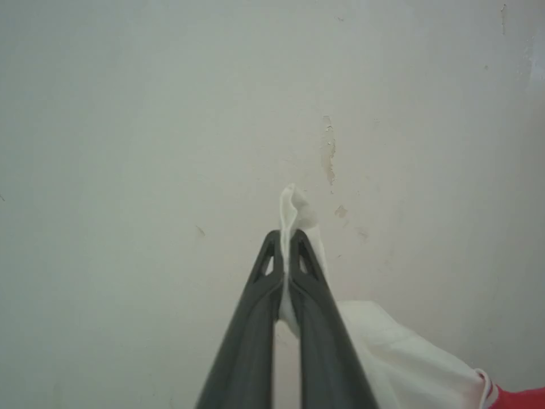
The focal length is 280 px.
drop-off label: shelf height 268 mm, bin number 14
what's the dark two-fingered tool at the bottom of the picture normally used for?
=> it's normally used for gripping and picking things up.
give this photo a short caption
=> gripper pinching a piece of white fabric
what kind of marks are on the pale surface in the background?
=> small brownish stains and scuffs
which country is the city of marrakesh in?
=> morocco
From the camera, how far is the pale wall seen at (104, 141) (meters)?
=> 0.299
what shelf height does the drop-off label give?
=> the label gives a shelf height of 268 mm.
